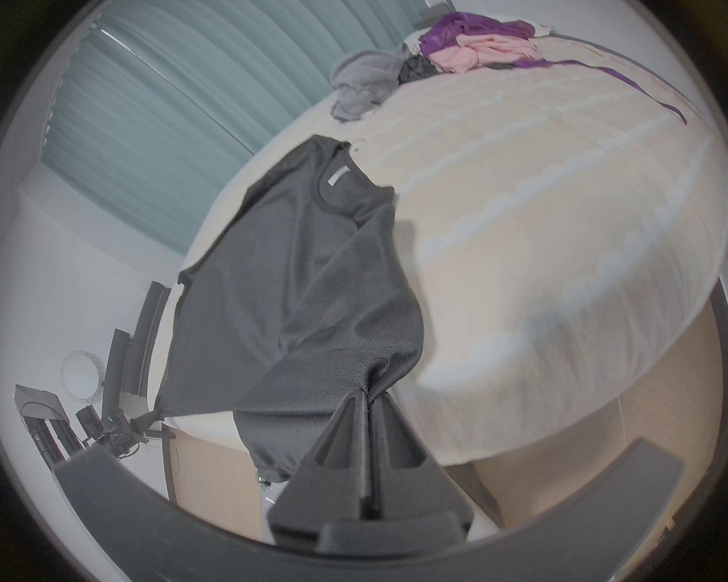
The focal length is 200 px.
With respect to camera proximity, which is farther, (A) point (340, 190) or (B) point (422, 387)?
(A) point (340, 190)

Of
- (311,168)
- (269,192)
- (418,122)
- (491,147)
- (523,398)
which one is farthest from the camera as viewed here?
(269,192)

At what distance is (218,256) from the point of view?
366mm

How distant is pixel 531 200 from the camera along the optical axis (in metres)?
0.10

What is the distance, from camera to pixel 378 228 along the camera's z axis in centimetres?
13.5

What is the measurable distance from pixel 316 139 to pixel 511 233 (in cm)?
37.3

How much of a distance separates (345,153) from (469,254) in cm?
24.7

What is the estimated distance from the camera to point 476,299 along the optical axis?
10.0 centimetres

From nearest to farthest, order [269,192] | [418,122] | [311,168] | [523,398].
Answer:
[523,398]
[418,122]
[311,168]
[269,192]

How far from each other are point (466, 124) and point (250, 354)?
13.13 inches

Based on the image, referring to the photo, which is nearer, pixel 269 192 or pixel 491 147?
pixel 491 147

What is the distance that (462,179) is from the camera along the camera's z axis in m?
0.14

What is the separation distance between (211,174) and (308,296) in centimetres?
197.4

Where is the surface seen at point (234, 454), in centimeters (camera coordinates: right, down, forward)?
(-14.0, 17.8, 15.0)

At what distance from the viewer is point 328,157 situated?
0.881ft

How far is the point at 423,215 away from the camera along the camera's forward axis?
0.14 m

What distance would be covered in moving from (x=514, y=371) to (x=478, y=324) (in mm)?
30

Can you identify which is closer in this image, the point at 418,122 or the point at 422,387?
the point at 422,387

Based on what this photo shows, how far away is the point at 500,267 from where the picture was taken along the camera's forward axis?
99 millimetres

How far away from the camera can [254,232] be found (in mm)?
293

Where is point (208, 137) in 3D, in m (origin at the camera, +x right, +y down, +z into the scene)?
(-1.201, -1.186, 1.016)

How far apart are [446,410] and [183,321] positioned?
20.71 inches

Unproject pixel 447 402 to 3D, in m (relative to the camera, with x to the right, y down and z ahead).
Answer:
(0.043, 0.057, 0.087)
